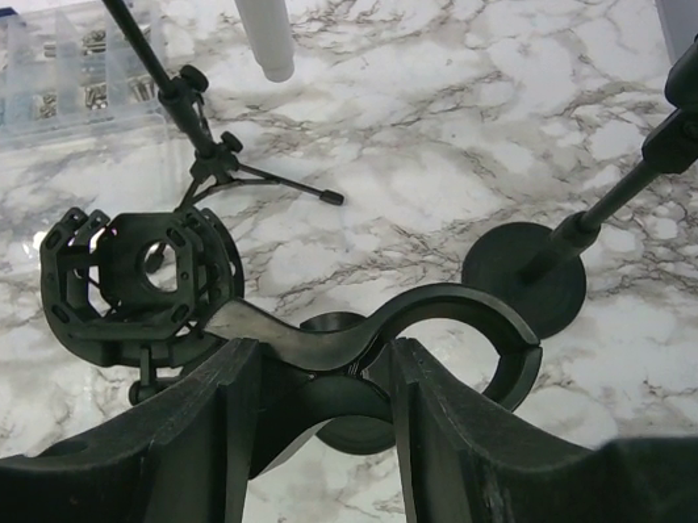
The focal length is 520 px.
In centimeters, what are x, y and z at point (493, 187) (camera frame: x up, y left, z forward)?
(7.1, -13.9, 50.0)

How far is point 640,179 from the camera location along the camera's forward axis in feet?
0.85

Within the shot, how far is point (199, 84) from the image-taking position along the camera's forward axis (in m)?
0.38

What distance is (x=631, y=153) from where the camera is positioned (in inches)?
19.78

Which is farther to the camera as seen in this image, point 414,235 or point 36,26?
point 36,26

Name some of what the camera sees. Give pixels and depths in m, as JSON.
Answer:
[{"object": "empty shock mount", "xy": [139, 281], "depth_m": 0.303}]

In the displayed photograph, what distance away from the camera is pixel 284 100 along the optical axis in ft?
1.77

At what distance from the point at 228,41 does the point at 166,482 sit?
57.0 centimetres

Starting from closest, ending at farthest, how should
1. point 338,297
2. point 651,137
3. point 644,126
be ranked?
point 651,137 < point 338,297 < point 644,126

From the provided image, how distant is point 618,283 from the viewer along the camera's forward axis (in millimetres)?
468

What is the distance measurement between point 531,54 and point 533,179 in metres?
0.14

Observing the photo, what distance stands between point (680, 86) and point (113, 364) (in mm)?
287

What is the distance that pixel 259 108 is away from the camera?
0.54 m

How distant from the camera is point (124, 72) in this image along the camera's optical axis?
53.4 cm

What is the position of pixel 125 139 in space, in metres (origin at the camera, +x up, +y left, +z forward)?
(0.125, 0.231, 0.534)

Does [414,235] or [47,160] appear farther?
[47,160]

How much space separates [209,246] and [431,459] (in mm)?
207

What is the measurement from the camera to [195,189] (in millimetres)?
467
